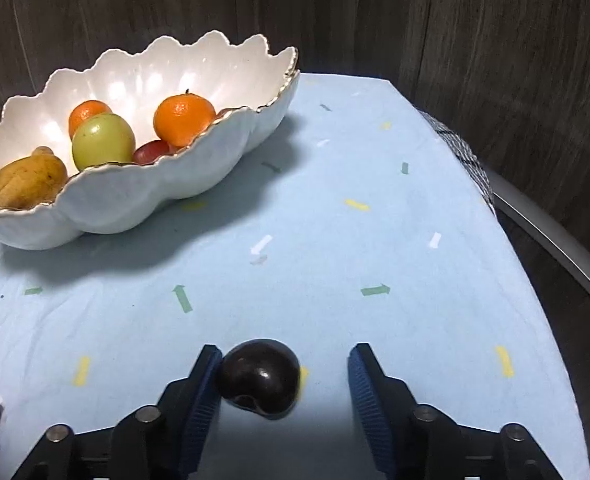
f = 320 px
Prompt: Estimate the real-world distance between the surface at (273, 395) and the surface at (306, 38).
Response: distance from the surface at (273, 395) to the surface at (306, 38) is roughly 0.537m

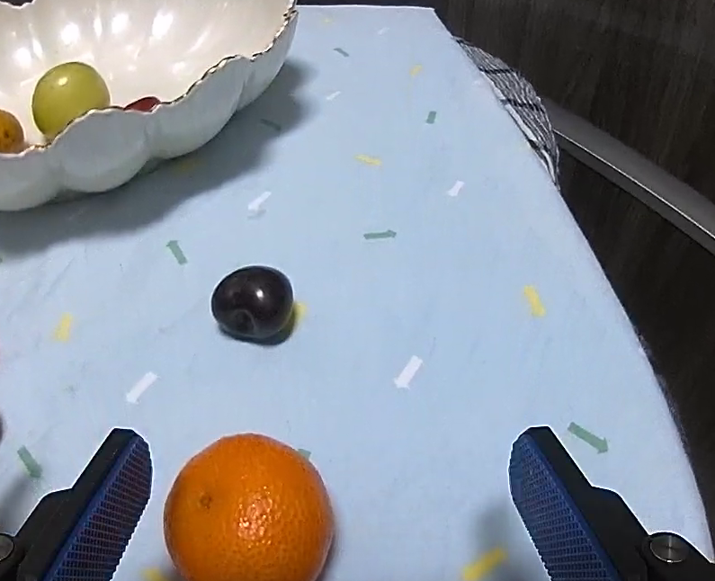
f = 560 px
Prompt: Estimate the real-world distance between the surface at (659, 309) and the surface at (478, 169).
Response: distance from the surface at (659, 309) to the surface at (478, 169) is roughly 0.267m

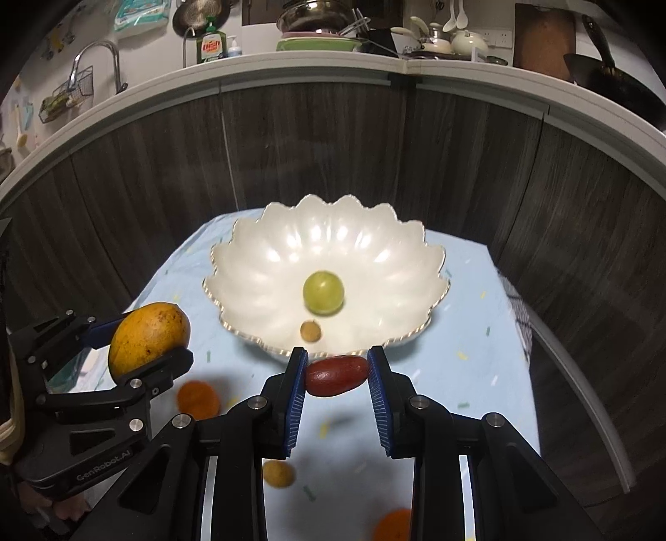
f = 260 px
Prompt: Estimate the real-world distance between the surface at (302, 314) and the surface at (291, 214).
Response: distance from the surface at (302, 314) to the surface at (291, 214) is roughly 0.167m

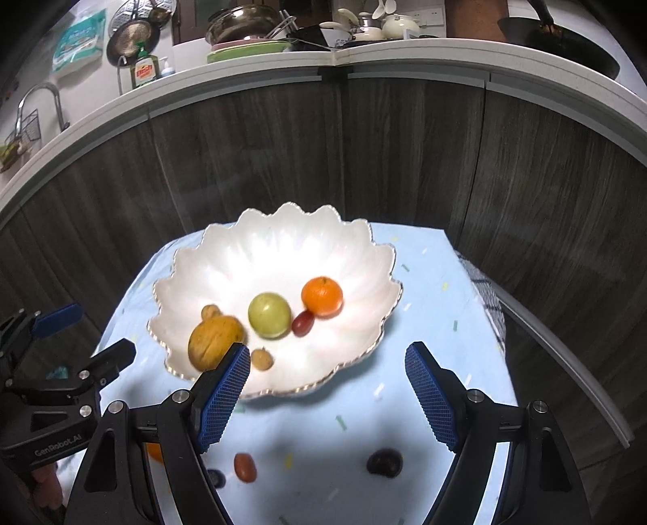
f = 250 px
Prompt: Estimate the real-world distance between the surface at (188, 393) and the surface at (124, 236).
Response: distance from the surface at (188, 393) to the surface at (124, 236) is roughly 0.559m

